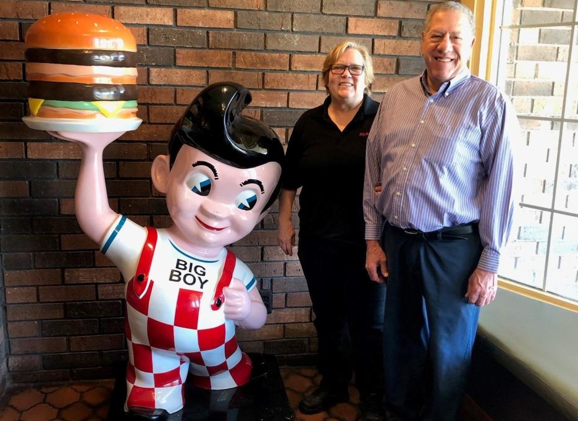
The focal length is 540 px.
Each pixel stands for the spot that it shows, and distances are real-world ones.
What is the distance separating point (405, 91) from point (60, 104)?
3.58 ft

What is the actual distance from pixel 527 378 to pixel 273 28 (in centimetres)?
164

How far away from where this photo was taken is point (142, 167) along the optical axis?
7.41 feet

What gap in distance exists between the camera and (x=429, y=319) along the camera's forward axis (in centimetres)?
176

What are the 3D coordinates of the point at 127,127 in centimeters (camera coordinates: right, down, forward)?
(-52, -27, 172)

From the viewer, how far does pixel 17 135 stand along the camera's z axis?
215cm

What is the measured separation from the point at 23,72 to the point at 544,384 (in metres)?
2.19

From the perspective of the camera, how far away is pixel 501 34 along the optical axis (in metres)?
2.32

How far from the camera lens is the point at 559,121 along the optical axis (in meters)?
2.15

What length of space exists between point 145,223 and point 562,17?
1.91 metres

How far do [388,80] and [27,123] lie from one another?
58.3 inches

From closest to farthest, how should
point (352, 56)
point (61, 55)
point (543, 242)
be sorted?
point (61, 55) → point (352, 56) → point (543, 242)

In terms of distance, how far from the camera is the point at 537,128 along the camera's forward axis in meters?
2.24

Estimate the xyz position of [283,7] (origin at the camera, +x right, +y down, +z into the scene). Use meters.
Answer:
(-0.02, -0.84, 2.23)

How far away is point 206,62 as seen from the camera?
87.4 inches

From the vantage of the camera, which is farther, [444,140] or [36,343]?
[36,343]

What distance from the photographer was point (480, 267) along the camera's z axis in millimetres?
1639

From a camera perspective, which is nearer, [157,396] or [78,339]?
[157,396]

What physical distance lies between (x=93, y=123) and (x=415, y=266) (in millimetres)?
1105

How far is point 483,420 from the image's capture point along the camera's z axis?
2112mm

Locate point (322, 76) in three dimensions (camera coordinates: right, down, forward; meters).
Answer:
(0.13, -0.53, 2.10)

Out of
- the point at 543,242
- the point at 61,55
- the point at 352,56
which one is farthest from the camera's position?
the point at 543,242

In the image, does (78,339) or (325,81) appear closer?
(325,81)
